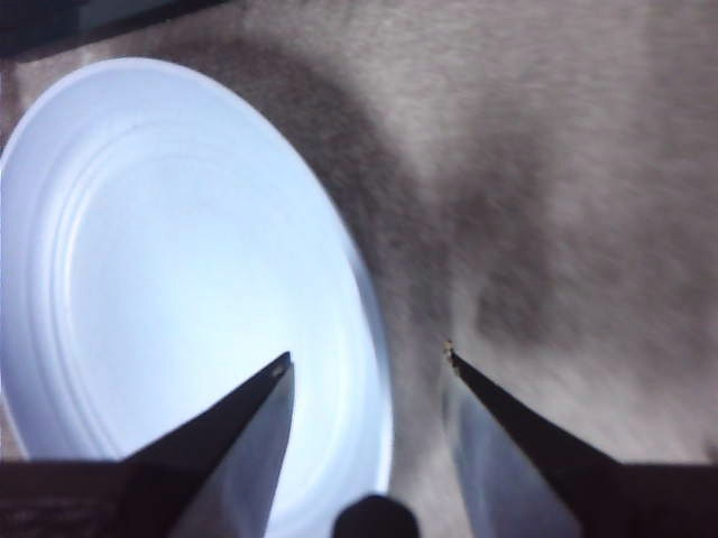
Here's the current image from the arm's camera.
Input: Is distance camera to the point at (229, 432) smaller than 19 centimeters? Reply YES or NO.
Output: YES
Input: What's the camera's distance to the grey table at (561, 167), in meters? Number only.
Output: 0.134
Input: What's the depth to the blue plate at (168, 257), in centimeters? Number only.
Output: 20.1
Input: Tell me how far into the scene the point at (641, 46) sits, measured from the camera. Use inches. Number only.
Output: 4.8
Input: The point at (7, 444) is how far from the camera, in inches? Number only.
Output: 11.2
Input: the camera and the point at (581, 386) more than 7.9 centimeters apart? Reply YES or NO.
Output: YES
